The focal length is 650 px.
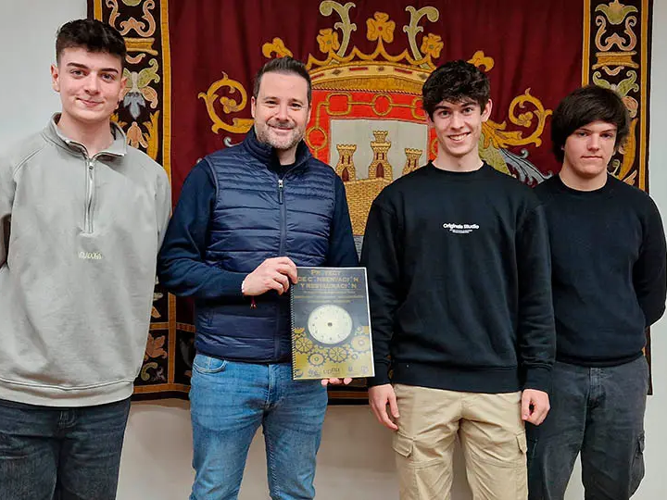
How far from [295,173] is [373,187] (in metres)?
0.63

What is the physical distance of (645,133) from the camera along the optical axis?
8.74ft

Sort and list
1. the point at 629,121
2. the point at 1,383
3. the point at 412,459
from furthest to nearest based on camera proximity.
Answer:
the point at 629,121, the point at 412,459, the point at 1,383

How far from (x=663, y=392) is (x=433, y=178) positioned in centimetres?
154

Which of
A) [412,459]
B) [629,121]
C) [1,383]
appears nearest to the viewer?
[1,383]

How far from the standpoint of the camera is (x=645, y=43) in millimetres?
2651

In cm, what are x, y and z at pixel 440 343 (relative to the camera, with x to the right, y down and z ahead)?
(30, 27, 186)

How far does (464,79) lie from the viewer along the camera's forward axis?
1.91m

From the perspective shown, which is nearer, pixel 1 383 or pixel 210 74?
pixel 1 383

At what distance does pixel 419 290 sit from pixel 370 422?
0.91m

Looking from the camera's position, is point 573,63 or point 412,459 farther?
point 573,63

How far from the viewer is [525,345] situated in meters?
1.91

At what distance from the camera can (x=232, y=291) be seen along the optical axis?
176 centimetres

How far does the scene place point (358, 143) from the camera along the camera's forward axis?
247 centimetres

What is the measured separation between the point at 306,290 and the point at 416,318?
34 centimetres

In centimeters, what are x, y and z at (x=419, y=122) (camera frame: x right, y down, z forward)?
(33, -49, 251)

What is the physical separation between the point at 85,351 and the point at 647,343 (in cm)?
215

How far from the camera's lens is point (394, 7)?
98.2 inches

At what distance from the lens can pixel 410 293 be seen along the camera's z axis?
6.23ft

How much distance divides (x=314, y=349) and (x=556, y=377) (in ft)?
2.58

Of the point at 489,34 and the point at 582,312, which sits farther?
the point at 489,34

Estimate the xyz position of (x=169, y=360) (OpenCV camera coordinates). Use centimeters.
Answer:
(-59, 40, 234)

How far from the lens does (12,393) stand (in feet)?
5.13
